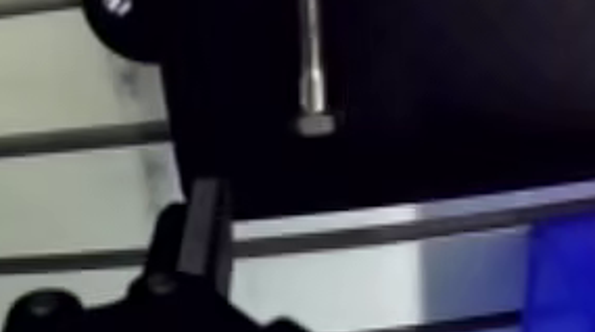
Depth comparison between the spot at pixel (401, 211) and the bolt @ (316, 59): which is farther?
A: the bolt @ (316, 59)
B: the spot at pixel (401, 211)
B: the spot at pixel (401, 211)
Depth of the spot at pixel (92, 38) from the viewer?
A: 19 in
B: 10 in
B: 10 in
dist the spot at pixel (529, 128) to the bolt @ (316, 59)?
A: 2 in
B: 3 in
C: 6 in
B: 3 in
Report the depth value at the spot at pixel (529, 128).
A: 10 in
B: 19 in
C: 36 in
A: 10 in
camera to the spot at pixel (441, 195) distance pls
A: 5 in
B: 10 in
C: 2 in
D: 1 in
B: 10 in
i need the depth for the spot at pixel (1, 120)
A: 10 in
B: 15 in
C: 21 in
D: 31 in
A: 10 in
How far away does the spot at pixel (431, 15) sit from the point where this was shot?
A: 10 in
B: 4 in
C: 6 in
A: 10 in
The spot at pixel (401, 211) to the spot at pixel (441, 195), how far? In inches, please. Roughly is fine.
1 in
